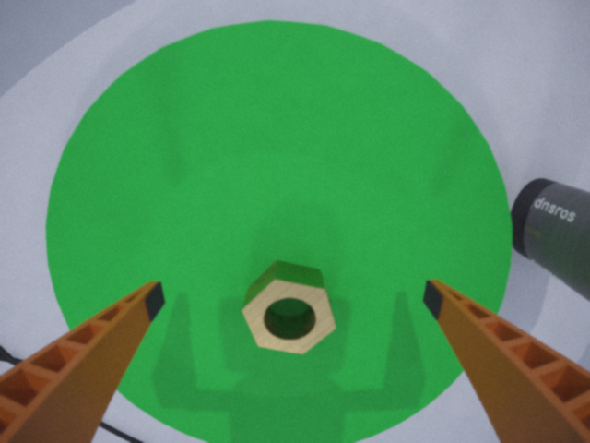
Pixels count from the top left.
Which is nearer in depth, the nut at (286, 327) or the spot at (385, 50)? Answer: spot at (385, 50)
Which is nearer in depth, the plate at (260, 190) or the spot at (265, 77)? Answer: spot at (265, 77)
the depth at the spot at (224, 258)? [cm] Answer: 14.7
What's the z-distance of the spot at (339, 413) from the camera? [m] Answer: 0.175
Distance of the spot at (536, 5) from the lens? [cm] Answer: 10.9
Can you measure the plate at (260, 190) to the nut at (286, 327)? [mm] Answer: 69
